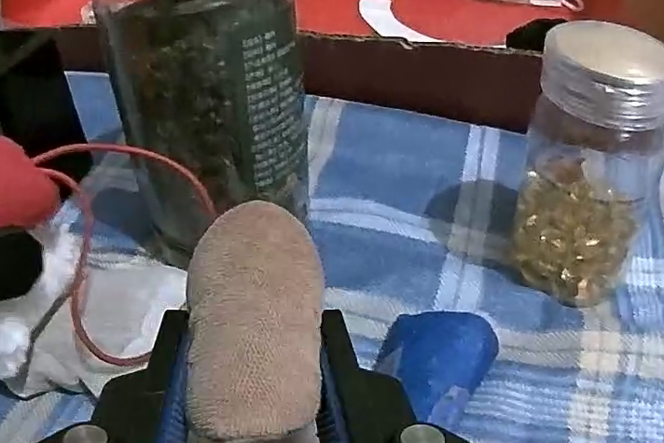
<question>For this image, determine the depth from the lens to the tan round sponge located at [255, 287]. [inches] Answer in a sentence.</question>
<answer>From the viewpoint of this photo, the tan round sponge located at [255, 287] is 4.1 in away.</answer>
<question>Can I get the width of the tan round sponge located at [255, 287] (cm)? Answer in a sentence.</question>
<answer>The tan round sponge located at [255, 287] is approximately 2.4 cm in width.</answer>
